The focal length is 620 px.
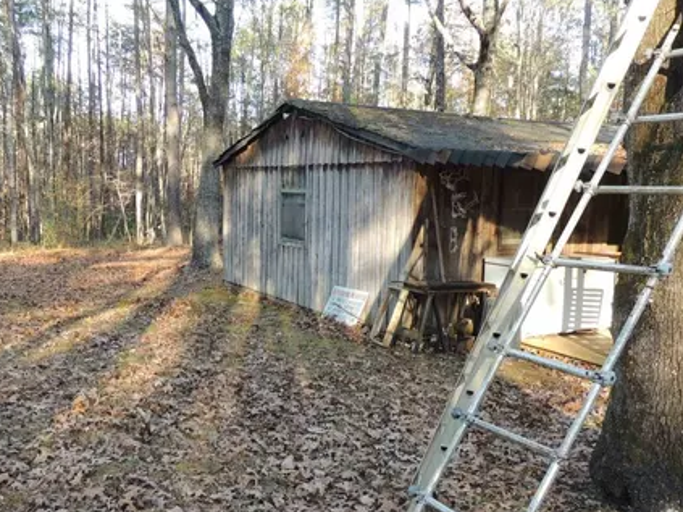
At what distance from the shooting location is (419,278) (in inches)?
387

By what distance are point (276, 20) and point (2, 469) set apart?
35938 mm

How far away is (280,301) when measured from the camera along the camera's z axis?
42.1 feet

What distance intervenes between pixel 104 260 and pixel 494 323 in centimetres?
1776

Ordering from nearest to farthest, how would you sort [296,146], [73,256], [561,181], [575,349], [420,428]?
[561,181], [420,428], [575,349], [296,146], [73,256]

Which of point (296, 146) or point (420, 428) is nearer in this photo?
point (420, 428)

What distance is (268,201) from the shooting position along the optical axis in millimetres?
13288

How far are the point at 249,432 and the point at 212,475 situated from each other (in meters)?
0.98

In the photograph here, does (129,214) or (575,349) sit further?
(129,214)

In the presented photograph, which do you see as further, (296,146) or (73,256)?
(73,256)

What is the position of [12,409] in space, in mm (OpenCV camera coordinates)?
(-3452, 1605, 6117)

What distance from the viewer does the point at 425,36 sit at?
38.4m

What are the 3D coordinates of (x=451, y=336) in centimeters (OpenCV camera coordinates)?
(167, 125, 964)

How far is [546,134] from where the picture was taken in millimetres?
12322

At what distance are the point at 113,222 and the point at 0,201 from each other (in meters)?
6.69

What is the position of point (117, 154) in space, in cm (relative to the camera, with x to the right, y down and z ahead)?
(-1406, -636, 3799)

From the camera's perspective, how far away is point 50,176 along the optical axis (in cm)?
2979

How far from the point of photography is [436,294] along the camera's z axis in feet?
31.0

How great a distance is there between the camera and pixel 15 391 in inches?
260

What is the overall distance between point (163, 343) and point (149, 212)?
2437 centimetres

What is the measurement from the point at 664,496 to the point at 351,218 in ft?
25.1

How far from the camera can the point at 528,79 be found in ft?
126

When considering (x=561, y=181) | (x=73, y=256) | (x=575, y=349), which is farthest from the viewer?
(x=73, y=256)
